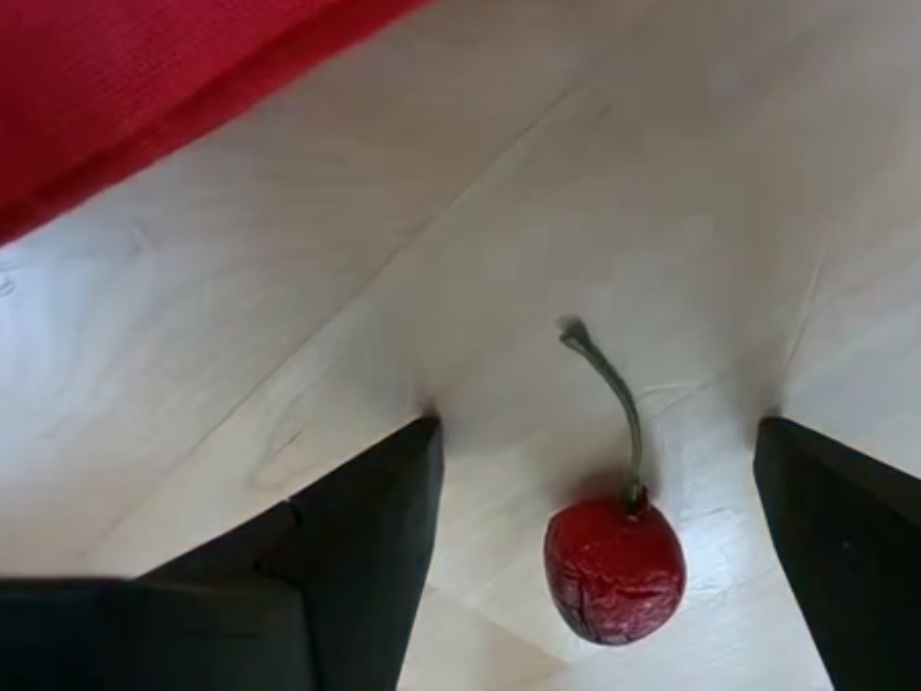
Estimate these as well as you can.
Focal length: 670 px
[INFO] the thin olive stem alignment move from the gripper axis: left: 0.2 cm, then up: 2.2 cm
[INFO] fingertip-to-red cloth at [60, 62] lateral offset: left: 4.7 cm
